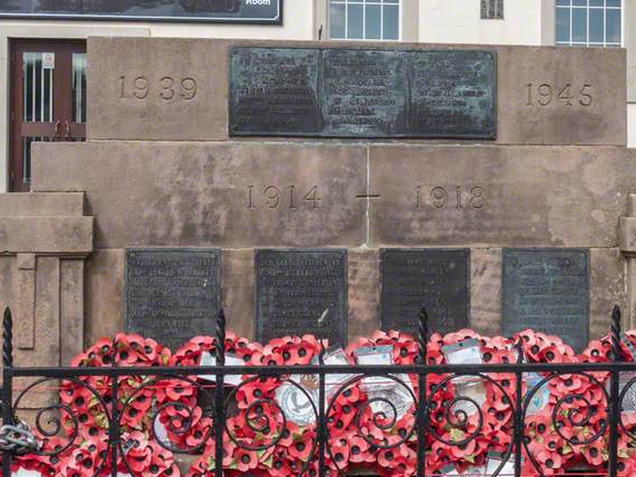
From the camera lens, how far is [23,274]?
18.7 feet

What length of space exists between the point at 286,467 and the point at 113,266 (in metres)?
1.63

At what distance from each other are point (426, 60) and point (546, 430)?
232 cm

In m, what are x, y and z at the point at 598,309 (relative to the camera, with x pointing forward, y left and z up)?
(6.16, -1.61, -0.41)

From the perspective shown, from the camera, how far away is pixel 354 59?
6.26 m

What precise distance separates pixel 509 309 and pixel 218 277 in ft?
5.43

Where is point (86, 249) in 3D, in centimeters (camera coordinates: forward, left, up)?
(577, 122, -6)

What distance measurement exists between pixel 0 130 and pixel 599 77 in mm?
11461

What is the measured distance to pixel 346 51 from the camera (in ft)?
20.5

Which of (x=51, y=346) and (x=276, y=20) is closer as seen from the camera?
(x=51, y=346)

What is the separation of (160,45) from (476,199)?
1999 millimetres

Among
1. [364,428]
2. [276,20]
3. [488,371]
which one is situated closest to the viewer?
[488,371]

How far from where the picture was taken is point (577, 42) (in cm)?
1679

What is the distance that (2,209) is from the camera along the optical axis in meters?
5.77

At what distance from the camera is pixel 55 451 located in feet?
13.2

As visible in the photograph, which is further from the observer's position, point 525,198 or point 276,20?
point 276,20

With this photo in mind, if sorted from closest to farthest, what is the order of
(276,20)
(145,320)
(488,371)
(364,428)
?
1. (488,371)
2. (364,428)
3. (145,320)
4. (276,20)

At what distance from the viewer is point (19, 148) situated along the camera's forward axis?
16161 millimetres

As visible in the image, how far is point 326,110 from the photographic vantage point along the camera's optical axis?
20.5ft

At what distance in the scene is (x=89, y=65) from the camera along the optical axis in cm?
621

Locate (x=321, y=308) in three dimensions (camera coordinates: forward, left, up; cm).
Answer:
(608, -2, -39)

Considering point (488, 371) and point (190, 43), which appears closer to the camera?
point (488, 371)

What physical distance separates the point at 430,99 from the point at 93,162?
195 cm
